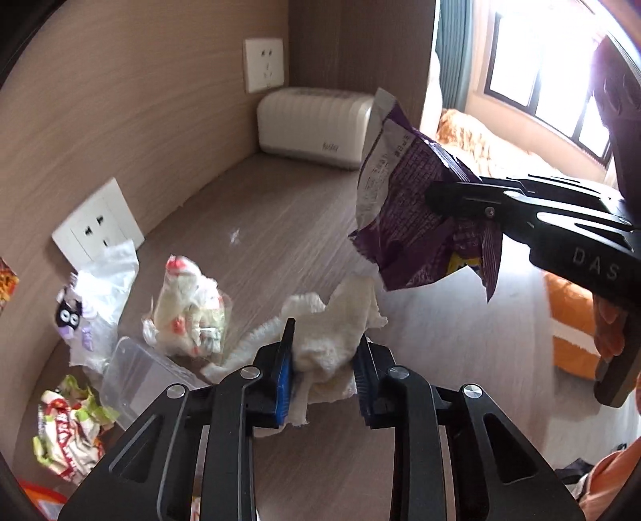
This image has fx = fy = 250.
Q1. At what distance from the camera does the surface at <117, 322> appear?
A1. ~0.145 m

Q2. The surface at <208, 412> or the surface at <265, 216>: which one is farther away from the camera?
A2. The surface at <265, 216>

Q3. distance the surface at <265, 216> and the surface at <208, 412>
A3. ~0.210 m

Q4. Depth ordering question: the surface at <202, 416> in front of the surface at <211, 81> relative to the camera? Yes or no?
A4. Yes

